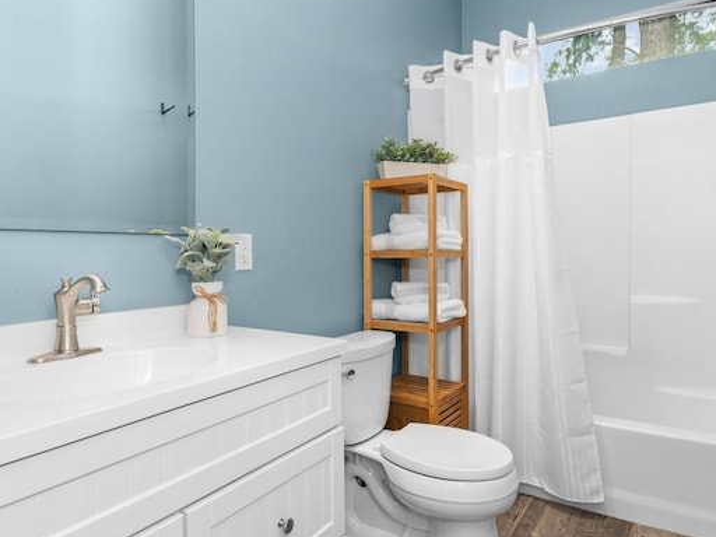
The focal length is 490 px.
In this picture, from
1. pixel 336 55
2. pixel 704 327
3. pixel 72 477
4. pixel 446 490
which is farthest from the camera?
pixel 704 327

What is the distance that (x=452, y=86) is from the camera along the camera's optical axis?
2.27 m

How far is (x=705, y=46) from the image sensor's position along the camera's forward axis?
2405mm

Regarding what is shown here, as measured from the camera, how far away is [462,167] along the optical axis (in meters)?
2.26

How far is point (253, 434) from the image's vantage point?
92 centimetres

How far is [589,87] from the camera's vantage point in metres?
2.63

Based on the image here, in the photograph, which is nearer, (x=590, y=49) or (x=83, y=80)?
(x=83, y=80)

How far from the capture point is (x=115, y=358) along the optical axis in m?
1.08

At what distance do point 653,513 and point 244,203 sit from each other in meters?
1.89

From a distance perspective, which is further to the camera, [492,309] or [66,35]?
[492,309]

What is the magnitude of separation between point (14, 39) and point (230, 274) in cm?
76

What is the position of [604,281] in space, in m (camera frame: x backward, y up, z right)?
(-2.56, -0.07, 1.26)

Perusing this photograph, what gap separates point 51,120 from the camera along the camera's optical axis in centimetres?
111

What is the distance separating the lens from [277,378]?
38.6 inches

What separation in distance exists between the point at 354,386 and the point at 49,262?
3.21 feet

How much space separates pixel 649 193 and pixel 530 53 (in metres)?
0.97

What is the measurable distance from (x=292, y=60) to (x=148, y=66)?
21.8 inches

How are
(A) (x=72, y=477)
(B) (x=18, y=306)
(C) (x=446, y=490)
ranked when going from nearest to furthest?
1. (A) (x=72, y=477)
2. (B) (x=18, y=306)
3. (C) (x=446, y=490)

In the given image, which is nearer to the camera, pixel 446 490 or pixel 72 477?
pixel 72 477

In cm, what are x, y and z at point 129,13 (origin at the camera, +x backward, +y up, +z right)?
(-126, 66, -59)

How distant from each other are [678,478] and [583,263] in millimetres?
1106

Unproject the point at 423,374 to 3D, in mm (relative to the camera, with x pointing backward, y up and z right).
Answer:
(-2245, -480, 294)

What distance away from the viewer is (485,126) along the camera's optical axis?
2164 mm
